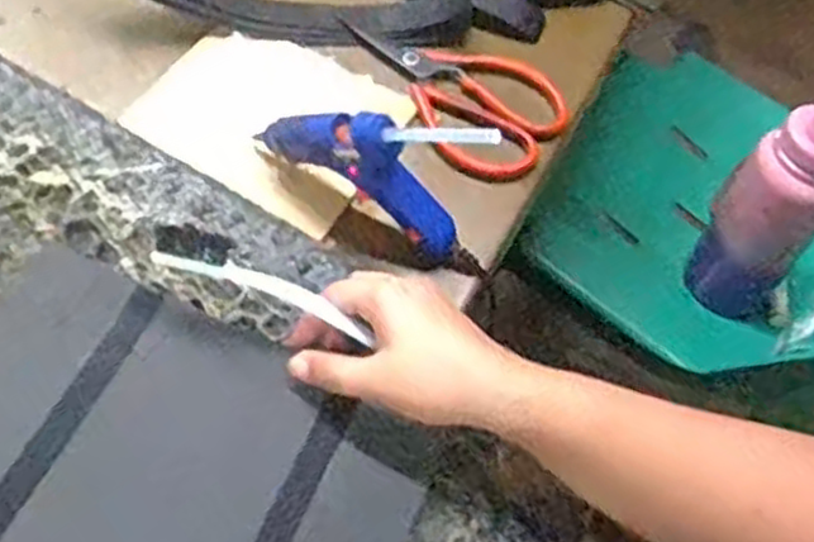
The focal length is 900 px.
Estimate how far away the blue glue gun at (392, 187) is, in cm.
52.0
